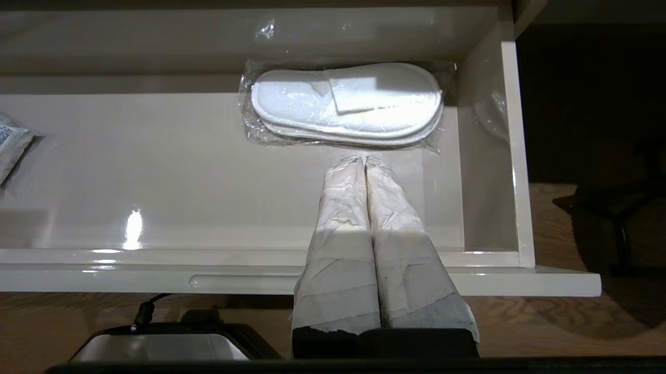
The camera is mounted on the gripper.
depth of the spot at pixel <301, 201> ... 49.3 cm
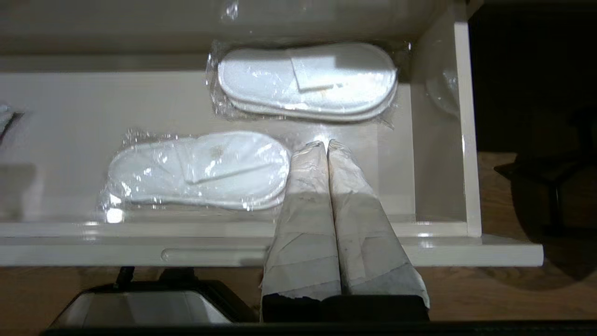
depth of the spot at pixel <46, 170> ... 48.6 cm
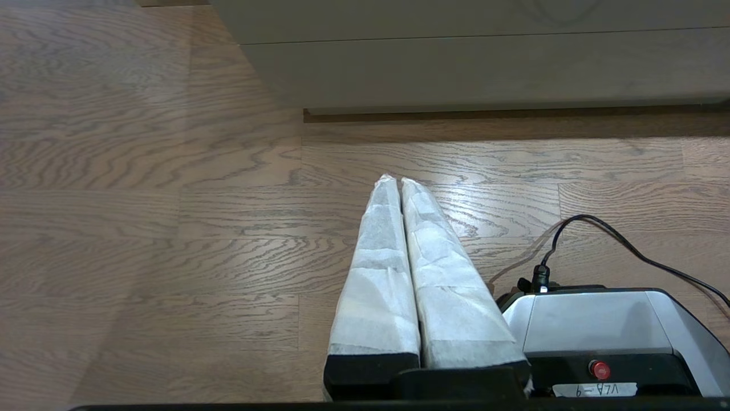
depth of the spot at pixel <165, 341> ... 89.8 cm
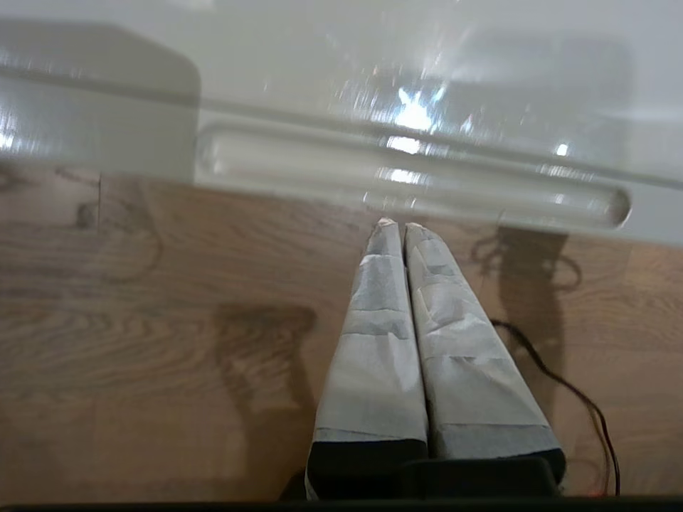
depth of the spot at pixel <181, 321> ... 76.1 cm
